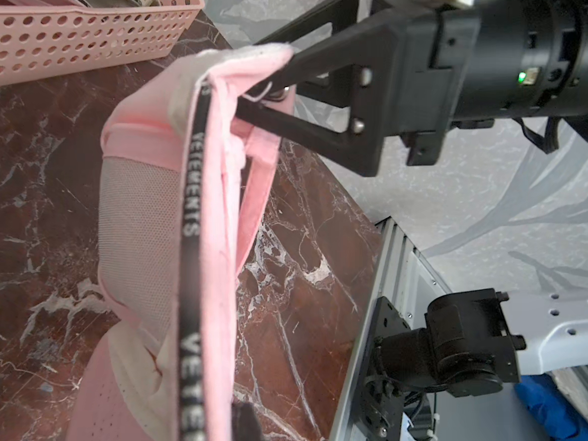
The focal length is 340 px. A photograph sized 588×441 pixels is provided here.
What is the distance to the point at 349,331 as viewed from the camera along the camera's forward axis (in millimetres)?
465

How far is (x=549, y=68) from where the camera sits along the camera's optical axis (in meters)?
0.188

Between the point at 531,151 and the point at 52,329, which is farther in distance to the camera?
the point at 531,151

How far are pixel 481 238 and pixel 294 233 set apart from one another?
40.3cm

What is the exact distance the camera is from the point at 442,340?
1.302 ft

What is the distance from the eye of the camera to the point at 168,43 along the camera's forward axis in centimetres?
41.4

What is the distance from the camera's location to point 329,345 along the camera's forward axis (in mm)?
422

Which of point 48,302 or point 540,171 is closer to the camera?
point 48,302

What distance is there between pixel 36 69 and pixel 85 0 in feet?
0.242

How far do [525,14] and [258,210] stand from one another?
0.492ft

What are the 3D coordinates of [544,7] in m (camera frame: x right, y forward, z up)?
(0.110, 0.186, 0.091)

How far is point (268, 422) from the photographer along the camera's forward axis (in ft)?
1.020

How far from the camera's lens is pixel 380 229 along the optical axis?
72.6 cm

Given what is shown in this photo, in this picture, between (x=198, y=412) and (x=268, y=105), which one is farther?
(x=268, y=105)

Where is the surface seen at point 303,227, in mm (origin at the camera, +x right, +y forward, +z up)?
(8, 498, -10)

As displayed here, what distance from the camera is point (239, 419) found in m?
0.079

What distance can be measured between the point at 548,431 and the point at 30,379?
842mm

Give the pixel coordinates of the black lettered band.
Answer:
(189, 220)
